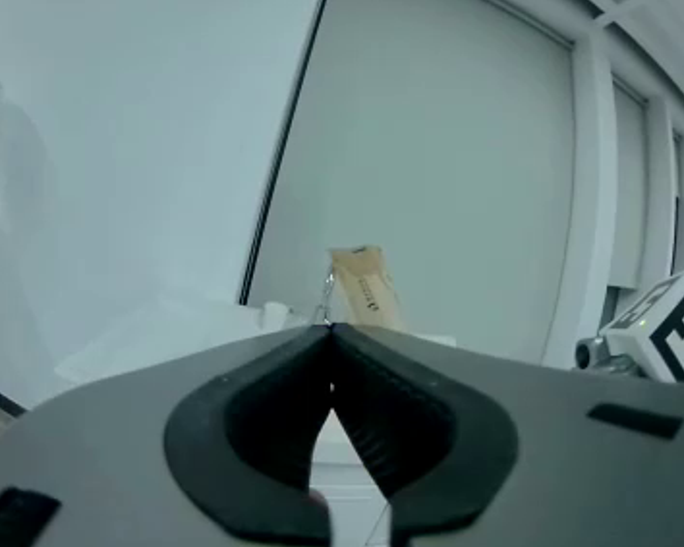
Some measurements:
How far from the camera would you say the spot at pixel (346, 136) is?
97.2 centimeters.

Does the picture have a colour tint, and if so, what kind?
Yes, a cool bluish-green tint

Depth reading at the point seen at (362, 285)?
24.7 centimeters.

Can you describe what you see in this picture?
Your dark gripper tips point toward a tan packet with dark printing, in a pale room with white walls, large panels and a white device with black markings on the right.

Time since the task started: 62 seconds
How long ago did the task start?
62 seconds ago

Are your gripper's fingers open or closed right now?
The gripper is closed, with its fingertips meeting.

